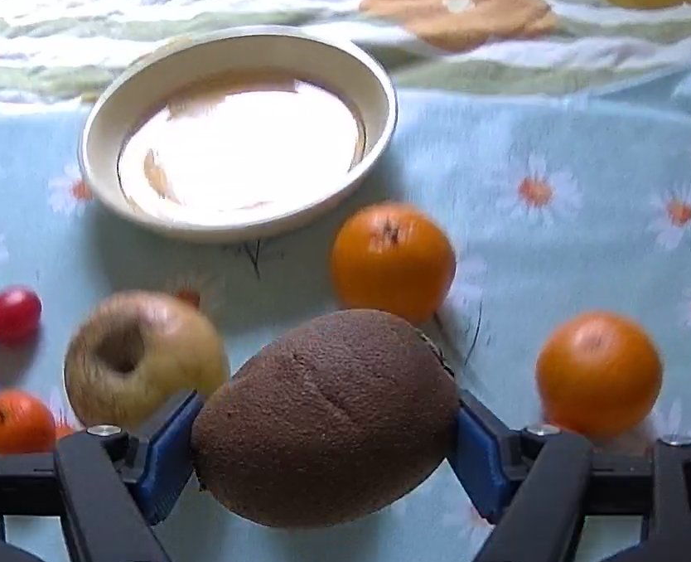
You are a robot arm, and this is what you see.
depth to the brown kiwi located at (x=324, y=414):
0.116 m
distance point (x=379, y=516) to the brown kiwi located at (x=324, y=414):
0.159 m
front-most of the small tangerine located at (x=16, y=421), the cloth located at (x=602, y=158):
the small tangerine
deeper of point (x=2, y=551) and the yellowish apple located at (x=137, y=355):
the yellowish apple located at (x=137, y=355)
